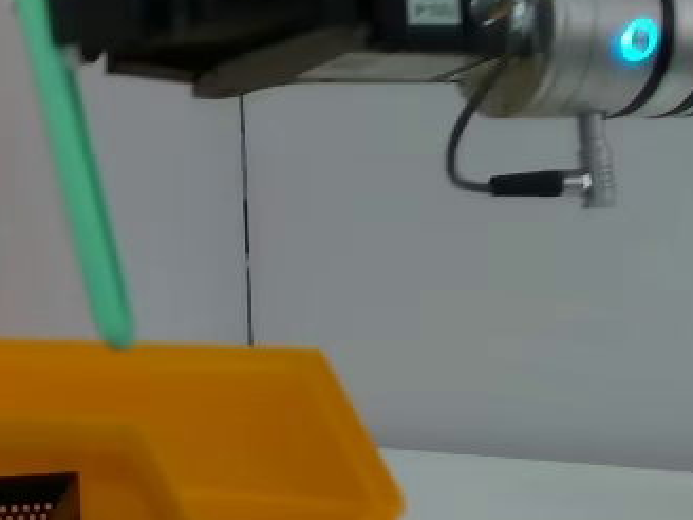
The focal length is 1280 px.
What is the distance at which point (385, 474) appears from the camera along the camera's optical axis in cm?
50.7

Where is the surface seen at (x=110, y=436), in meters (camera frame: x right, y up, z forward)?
(-0.071, -0.054, 0.390)

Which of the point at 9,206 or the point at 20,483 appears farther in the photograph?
the point at 9,206

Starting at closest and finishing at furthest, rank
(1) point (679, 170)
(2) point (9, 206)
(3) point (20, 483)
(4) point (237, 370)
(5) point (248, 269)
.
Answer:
(3) point (20, 483)
(4) point (237, 370)
(2) point (9, 206)
(1) point (679, 170)
(5) point (248, 269)

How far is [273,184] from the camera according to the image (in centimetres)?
87.6

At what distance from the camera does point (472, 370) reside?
838mm

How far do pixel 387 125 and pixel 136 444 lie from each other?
486 millimetres

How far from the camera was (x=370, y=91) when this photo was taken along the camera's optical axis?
0.84m

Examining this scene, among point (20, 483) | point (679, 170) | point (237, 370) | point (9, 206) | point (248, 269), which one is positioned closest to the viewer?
point (20, 483)

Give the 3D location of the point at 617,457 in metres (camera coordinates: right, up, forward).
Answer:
(0.170, -0.124, 0.809)

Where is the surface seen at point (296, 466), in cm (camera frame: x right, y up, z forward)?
(-2.0, -8.2, 51.0)

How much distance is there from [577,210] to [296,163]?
7.57 inches

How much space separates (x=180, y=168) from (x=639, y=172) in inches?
11.26

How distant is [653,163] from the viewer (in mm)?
788

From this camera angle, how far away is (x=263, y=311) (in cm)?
88.8

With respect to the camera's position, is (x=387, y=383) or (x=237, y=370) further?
(x=387, y=383)

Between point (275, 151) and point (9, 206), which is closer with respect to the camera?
point (9, 206)

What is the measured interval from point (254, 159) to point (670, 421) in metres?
0.32

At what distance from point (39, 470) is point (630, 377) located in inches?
19.04

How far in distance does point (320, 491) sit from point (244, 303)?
0.39 meters

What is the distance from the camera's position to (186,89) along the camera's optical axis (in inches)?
32.42

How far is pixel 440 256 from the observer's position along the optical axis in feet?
2.75

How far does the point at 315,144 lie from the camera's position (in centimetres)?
86.2
